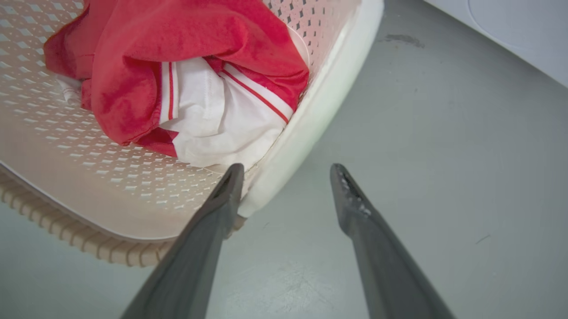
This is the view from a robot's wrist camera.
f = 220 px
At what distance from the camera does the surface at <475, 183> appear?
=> 28.6 cm
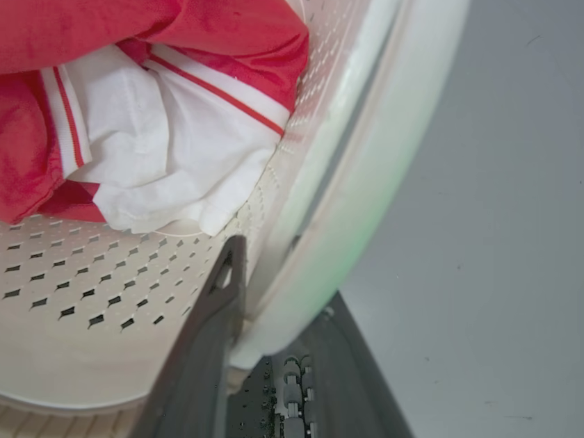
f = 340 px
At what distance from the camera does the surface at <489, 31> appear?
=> 43.4 cm
